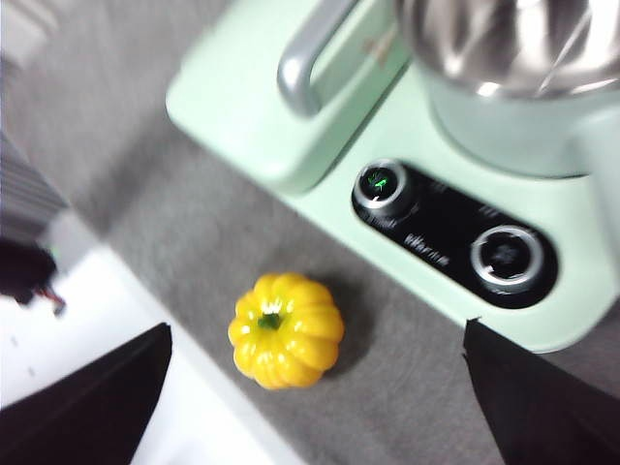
The breadth of the yellow pumpkin is about 8 cm.
